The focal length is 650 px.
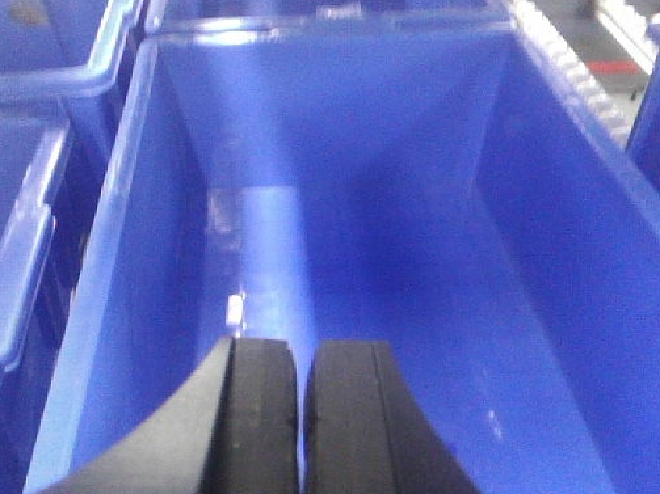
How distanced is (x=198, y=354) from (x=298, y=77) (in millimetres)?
270

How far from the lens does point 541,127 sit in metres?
0.54

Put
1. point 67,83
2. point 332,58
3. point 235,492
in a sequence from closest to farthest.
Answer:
1. point 235,492
2. point 67,83
3. point 332,58

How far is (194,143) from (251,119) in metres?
0.06

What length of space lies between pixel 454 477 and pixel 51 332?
36.7 centimetres

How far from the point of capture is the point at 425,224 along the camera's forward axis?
64.8 centimetres

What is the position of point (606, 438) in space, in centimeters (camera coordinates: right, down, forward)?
(18.5, 12.9, 45.7)

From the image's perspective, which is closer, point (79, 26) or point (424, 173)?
point (424, 173)

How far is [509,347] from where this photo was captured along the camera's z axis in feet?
1.75

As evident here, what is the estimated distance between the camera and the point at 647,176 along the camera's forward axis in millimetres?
654

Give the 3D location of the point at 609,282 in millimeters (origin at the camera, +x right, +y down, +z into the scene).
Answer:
(185, 23, 450)

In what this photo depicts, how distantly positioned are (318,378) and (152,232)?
0.39 metres

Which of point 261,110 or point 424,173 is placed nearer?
point 261,110

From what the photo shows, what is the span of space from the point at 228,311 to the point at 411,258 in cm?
17.7

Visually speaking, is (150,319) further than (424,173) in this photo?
No

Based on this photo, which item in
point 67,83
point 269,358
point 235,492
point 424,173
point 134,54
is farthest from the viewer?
point 424,173

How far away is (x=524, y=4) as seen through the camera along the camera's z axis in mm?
1067

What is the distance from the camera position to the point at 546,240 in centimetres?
54.1

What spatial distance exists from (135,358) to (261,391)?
31.2 cm

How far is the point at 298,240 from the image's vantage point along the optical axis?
625mm

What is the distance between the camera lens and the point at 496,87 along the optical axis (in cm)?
62.8

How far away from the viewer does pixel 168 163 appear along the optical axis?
0.55m

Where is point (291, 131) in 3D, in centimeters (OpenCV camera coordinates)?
(-3.8, -11.4, 63.9)
